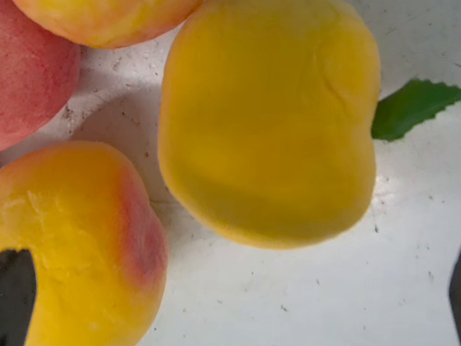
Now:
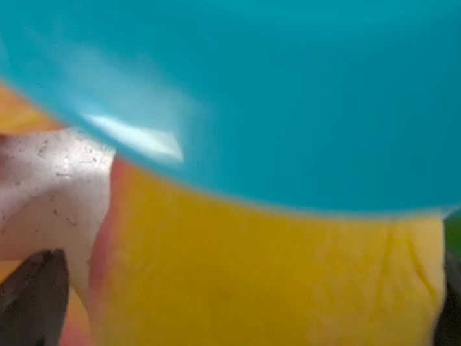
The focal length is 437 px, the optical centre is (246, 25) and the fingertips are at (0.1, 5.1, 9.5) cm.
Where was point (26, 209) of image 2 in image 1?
[100, 111]
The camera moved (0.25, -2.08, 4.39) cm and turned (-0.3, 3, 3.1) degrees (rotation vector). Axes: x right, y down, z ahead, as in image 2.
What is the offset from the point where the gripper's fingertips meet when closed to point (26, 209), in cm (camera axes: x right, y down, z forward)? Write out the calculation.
Match in image 1: (100, 111)
Lens distortion: small
Without the rotation = (100, 111) rotated by (0.3, -3, -3.1) degrees = (79, 119)
Shift in y = 119 - 209 = -90 px
Pixels from centre = 119 - 25 = 94 px
Depth = (focal length · move down - pixels from centre · move ahead) / shift = (437 · (-2.08) - 94 · 4.39) / (-90) = (-908.96 - 412.66) / (-90) = -1321.62 / (-90) = 14.7 cm
Right of the camera ≈ -7.4 cm
Down from the camera ≈ 5.8 cm
Offset = (right, down, depth) - fingertips = (-7.4, 5.8, 14.7) - (0.1, 5.1, 9.5) = (-7.5, 0.7, 5.2) cm
Between the fingers? no
